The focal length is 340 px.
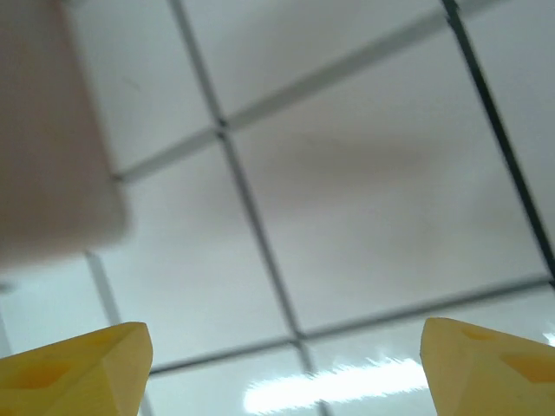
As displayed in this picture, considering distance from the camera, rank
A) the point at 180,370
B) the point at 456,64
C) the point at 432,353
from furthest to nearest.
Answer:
the point at 180,370 > the point at 456,64 > the point at 432,353

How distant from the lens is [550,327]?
4.71 inches

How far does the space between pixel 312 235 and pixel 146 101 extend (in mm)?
106

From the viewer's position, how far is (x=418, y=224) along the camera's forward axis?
5.18 inches

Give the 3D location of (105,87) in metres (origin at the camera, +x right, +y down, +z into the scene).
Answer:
(-0.090, -0.065, 0.177)

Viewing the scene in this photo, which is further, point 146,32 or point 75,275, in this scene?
point 75,275

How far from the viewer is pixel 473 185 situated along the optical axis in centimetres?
12.4

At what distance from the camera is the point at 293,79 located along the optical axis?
143mm

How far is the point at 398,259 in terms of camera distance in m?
0.135

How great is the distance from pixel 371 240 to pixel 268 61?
0.087 meters

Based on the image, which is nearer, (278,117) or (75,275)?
(278,117)

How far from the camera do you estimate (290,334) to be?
153mm

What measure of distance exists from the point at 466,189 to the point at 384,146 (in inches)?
1.33

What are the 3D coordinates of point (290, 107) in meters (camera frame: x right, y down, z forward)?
(0.005, -0.044, 0.145)

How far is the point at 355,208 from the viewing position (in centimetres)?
13.9

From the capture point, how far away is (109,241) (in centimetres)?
17.9

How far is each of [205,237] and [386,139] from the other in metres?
0.092
